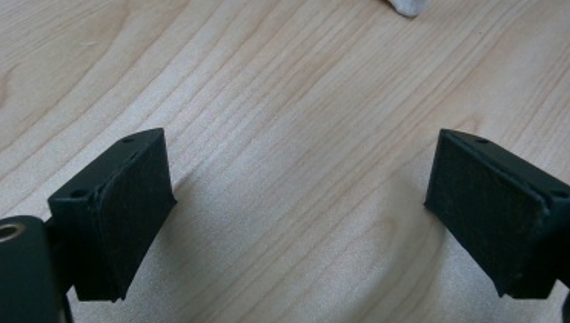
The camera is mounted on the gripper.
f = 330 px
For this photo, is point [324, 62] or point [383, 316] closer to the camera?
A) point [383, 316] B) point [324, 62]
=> A)
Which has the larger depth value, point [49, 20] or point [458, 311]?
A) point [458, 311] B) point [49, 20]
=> B)
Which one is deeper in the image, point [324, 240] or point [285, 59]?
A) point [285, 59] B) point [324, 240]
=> A)
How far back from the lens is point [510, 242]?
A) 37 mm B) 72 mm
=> B)
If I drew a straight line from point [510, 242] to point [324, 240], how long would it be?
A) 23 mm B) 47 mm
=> B)
